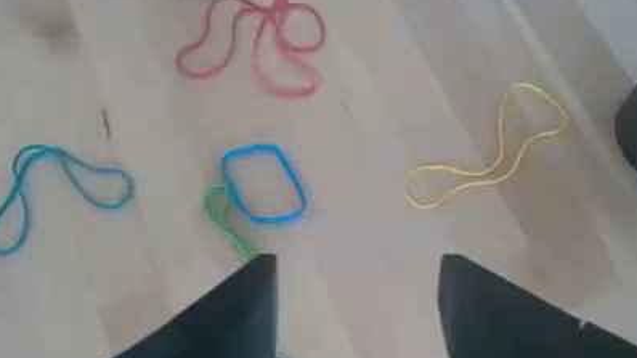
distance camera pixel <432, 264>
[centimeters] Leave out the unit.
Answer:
35.2
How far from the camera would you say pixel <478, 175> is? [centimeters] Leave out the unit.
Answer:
37.7
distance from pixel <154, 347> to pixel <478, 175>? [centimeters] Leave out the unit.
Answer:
34.0
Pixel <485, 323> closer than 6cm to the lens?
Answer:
no
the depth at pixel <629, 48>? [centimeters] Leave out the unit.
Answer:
42.3
